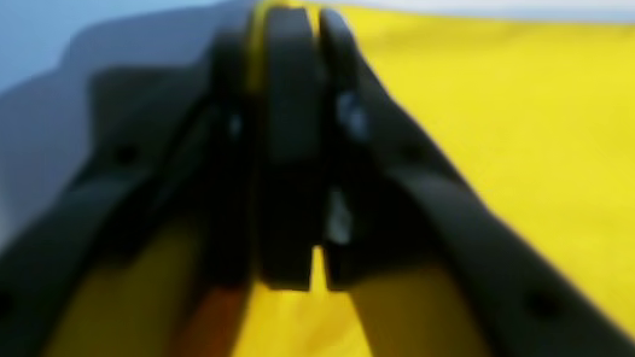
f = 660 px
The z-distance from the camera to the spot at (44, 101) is 0.118 m.
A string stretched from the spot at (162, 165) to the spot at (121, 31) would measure 0.045 m.
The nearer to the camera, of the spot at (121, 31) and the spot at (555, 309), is the spot at (555, 309).
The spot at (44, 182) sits 0.122 m from the camera.
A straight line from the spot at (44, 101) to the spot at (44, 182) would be 0.016 m long.
